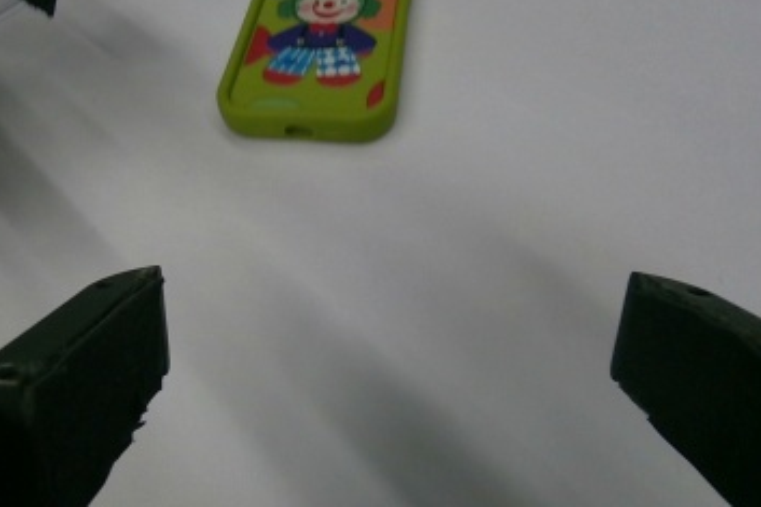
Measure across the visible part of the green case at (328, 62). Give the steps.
Actual span ≈ 7.6 cm
Edge pixels: (231, 58), (401, 66)
Span in the image = sqrt((401 - 231)^2 + (66 - 58)^2) = 170 px
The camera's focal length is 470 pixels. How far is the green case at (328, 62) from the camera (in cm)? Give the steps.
Depth = focal length * actual span / span in the image = 470 * 7.6 / 170 = 21.0 cm
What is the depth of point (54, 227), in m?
0.196
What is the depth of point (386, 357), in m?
0.153
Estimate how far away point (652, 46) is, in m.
0.199
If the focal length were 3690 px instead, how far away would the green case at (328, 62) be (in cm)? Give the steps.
Depth = focal length * actual span / span in the image = 3690 * 7.6 / 170 = 165.0 cm
